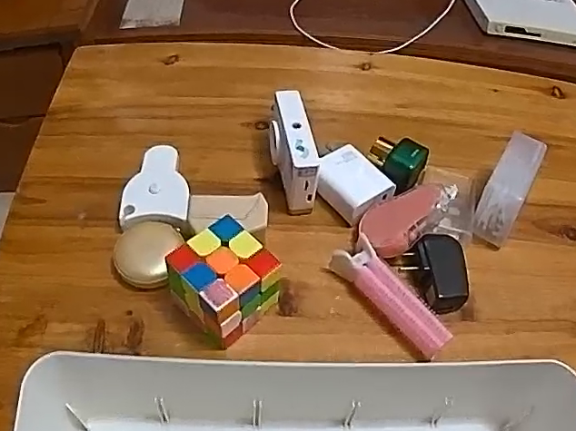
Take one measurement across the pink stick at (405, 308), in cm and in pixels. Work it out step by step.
Physical size ~ 9.9 cm
Edge pixels: (343, 249), (444, 346)
Apparent size = sqrt((444 - 343)**2 + (346 - 249)**2) = 140 px
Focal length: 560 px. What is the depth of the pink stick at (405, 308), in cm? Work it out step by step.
Distance from the camera = focal length * physical size / apparent size = 560 * 9.9 / 140 = 39.6 cm
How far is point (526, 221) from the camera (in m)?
0.471
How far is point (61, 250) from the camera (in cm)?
40.4
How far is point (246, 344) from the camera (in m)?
0.383
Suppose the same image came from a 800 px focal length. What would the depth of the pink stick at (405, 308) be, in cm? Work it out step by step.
Distance from the camera = focal length * physical size / apparent size = 800 * 9.9 / 140 = 56.6 cm
